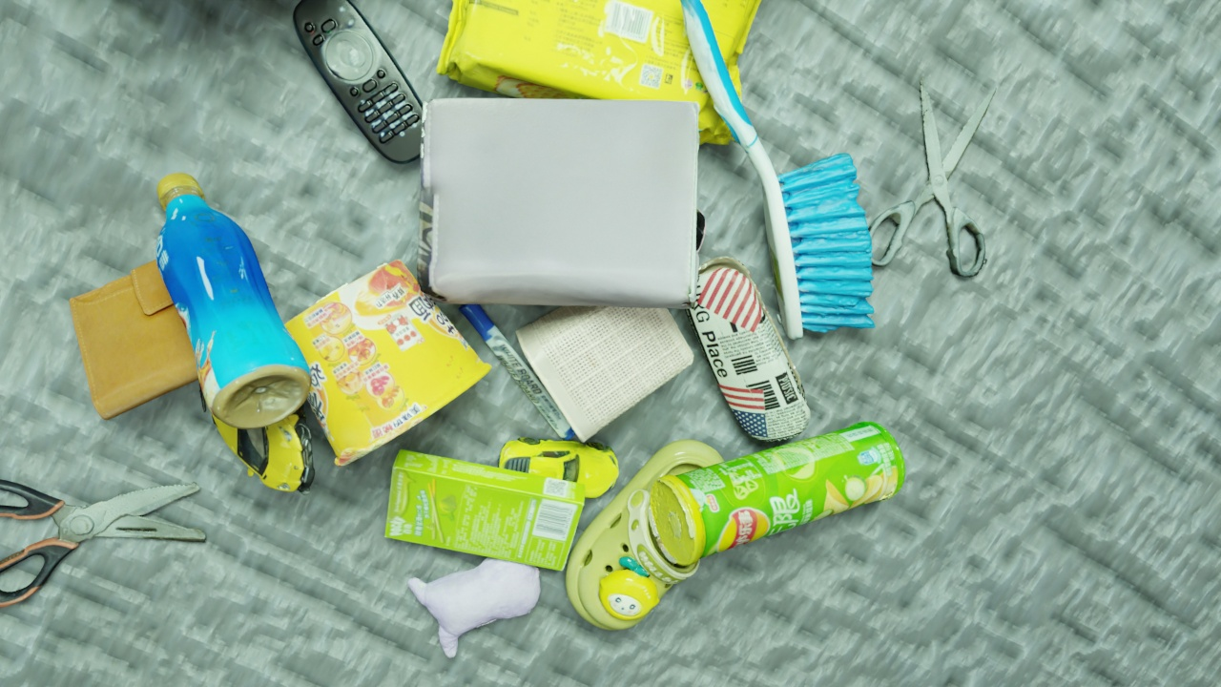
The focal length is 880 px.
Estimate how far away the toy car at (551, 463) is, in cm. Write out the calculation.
Edges: (507, 441), (616, 480)
Actual size across the line of sight ≈ 9.9 cm
Size in pixels = √((616 − 507)² + (480 − 441)²) = 116 px
Distance from the camera = focal length × actual size ÷ size in pixels = 880 × 9.9 ÷ 116 = 75.1 cm
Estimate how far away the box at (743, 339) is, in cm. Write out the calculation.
Edges: (704, 263), (786, 440)
Actual size across the line of sight ≈ 16.0 cm
Size in pixels = √((786 − 704)² + (440 − 263)²) = 195 px
Distance from the camera = focal length × actual size ÷ size in pixels = 880 × 16.0 ÷ 195 = 72.2 cm
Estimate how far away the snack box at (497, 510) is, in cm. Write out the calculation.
Edges: (389, 492), (577, 529)
Actual size across the line of sight ≈ 16.0 cm
Size in pixels = √((577 − 389)² + (529 − 492)²) = 192 px
Distance from the camera = focal length × actual size ÷ size in pixels = 880 × 16.0 ÷ 192 = 73.3 cm
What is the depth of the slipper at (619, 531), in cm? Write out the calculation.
Edges: (722, 457), (577, 613)
Actual size across the line of sight ≈ 18.3 cm
Size in pixels = √((722 − 577)² + (613 − 457)²) = 213 px
Distance from the camera = focal length × actual size ÷ size in pixels = 880 × 18.3 ÷ 213 = 75.6 cm
